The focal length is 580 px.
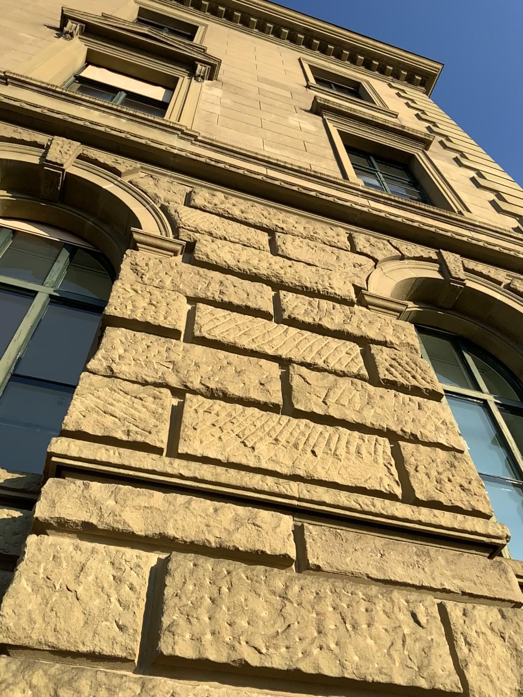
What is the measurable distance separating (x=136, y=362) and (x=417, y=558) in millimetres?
1854

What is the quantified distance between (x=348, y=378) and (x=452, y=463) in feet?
2.79

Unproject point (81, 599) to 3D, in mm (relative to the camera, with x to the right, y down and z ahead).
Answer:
(-677, 974, 2197)

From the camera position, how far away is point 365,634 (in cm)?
240

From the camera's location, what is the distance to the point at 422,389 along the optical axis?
159 inches

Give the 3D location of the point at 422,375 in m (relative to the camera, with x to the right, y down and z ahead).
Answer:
(1.16, 0.24, 4.14)

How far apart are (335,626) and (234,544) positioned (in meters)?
0.54

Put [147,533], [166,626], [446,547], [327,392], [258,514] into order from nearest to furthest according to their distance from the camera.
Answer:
[166,626] → [147,533] → [258,514] → [446,547] → [327,392]

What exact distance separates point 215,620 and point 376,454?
147 cm

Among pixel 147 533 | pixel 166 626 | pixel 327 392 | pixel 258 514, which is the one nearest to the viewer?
pixel 166 626

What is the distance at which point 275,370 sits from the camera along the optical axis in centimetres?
373

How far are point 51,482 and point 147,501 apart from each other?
428 millimetres

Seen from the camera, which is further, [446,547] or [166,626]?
[446,547]

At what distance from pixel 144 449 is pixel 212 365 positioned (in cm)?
87

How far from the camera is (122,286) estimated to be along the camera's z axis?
157 inches

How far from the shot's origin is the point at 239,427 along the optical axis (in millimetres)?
3207

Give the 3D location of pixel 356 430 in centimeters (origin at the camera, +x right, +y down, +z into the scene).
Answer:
(58, 53, 349)

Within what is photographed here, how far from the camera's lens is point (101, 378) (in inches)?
125

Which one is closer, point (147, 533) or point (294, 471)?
point (147, 533)

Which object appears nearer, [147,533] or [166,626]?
[166,626]

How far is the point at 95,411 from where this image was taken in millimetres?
2953

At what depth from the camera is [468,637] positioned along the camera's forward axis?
258cm

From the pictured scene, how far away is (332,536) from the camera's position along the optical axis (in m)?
2.84
